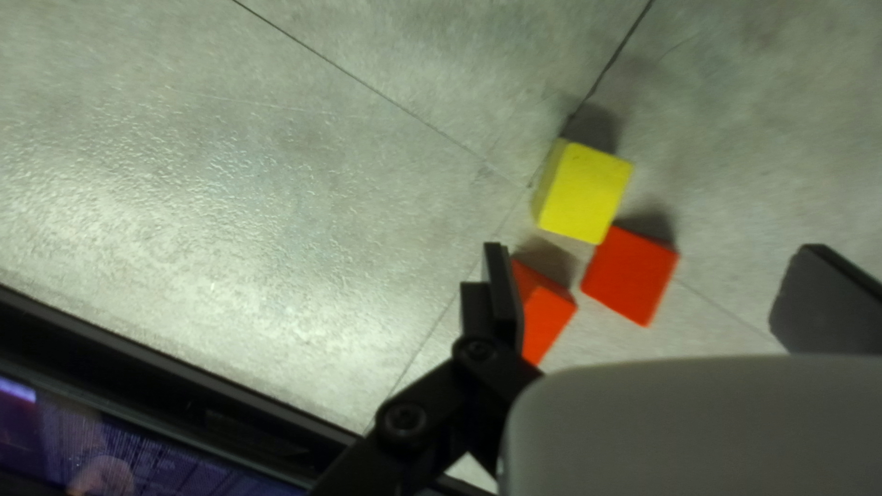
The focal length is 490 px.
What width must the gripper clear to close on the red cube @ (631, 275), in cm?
4.0 centimetres
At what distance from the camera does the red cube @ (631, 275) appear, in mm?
242 millimetres
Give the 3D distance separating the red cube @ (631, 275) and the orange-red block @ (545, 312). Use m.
0.048 metres
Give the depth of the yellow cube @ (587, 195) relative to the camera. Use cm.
21.5 centimetres
